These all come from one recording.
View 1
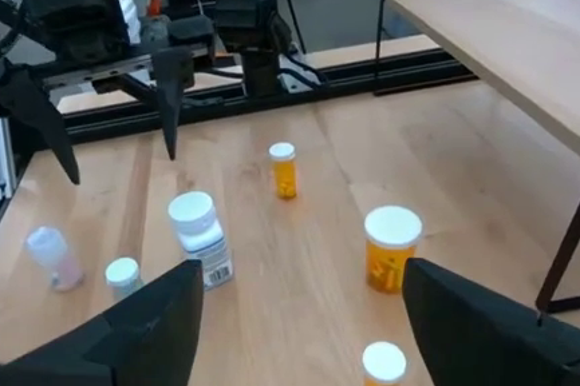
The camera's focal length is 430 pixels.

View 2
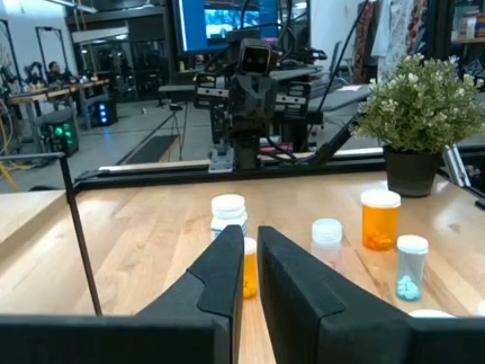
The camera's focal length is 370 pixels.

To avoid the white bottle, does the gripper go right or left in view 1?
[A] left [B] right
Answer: B
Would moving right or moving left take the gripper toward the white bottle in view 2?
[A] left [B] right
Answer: B
